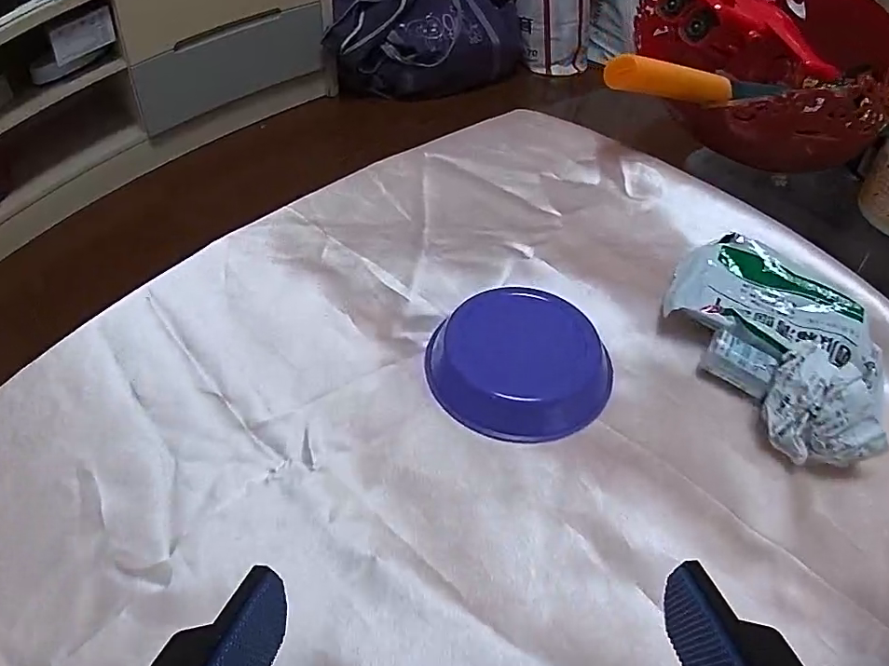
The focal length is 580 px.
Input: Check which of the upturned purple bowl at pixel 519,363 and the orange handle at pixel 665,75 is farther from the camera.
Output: I'd go with the orange handle.
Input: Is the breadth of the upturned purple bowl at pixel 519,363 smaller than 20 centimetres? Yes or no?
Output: Yes
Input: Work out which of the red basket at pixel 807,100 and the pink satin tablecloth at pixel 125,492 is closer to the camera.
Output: Closer: the pink satin tablecloth
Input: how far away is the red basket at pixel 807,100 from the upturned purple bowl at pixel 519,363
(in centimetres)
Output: I'd say 25.1 centimetres.
